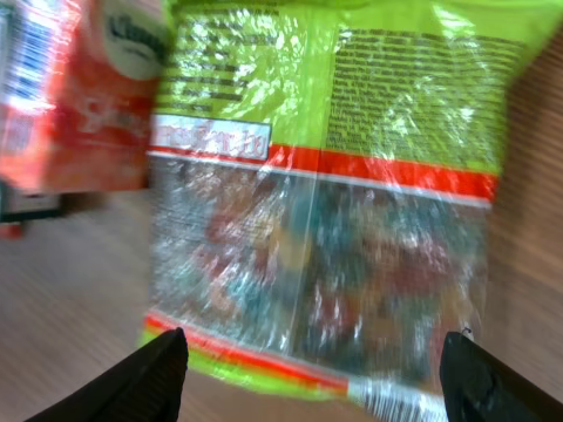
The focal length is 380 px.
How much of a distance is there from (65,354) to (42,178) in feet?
0.40

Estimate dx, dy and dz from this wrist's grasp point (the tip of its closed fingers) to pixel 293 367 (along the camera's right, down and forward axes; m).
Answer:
(-0.003, 0.025, 0.050)

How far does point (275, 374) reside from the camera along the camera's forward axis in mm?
147

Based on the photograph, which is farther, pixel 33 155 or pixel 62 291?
pixel 62 291

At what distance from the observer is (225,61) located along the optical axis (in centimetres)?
13.8

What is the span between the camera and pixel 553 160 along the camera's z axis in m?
0.12

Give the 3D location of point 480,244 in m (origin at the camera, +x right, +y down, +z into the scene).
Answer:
(0.066, 0.011, 0.121)

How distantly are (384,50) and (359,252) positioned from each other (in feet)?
0.22

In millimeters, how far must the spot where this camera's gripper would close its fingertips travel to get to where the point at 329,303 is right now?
46

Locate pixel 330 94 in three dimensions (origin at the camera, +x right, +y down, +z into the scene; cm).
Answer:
(1.6, -3.9, 12.6)

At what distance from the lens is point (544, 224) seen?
0.12m

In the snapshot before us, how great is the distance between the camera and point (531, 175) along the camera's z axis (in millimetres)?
124

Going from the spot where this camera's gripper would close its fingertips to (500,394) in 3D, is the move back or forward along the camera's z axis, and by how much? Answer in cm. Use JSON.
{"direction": "back", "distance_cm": 3.2}

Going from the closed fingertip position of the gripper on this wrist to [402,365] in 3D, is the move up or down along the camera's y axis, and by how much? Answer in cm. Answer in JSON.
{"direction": "down", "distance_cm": 2.1}

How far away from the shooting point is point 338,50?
0.12 meters

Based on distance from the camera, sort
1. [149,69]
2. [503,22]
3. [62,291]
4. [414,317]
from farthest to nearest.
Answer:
[62,291] > [149,69] > [414,317] > [503,22]

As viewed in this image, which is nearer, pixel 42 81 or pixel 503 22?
pixel 503 22

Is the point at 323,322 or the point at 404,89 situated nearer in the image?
the point at 404,89

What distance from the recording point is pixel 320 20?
12.6cm

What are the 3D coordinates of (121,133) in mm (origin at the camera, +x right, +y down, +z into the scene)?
(-63, -31, 156)

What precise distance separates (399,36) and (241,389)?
0.16 meters

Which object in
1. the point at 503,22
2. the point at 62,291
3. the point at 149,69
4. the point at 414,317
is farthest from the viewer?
the point at 62,291

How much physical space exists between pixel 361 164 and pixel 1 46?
0.501 feet

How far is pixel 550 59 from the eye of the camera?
0.12m

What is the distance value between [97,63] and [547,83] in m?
0.15

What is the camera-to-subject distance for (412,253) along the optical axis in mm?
127

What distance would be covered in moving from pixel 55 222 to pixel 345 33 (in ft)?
0.58
